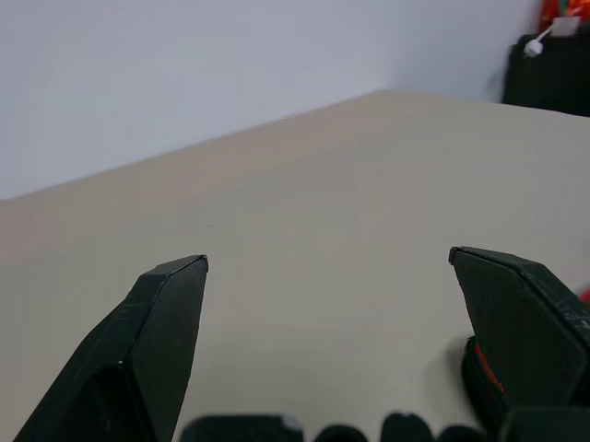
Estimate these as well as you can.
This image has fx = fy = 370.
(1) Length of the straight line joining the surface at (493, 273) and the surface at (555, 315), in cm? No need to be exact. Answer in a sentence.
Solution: Going straight from the surface at (493, 273) to the surface at (555, 315) covers 2 centimeters.
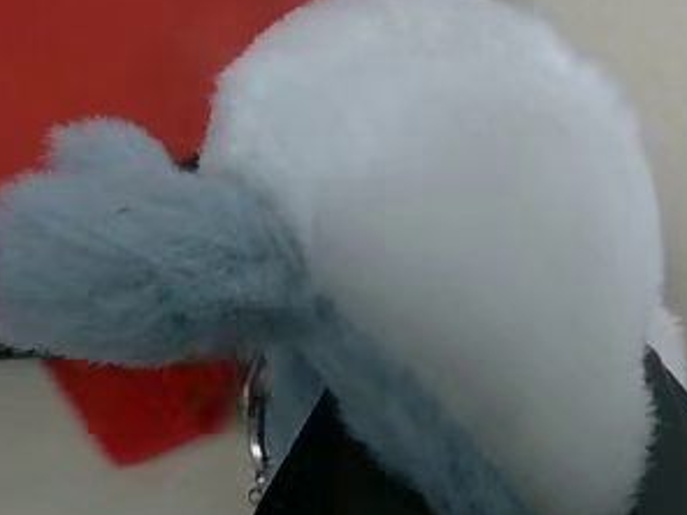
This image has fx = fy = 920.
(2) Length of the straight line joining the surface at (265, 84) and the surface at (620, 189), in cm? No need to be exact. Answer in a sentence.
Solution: Going straight from the surface at (265, 84) to the surface at (620, 189) covers 3 centimeters.
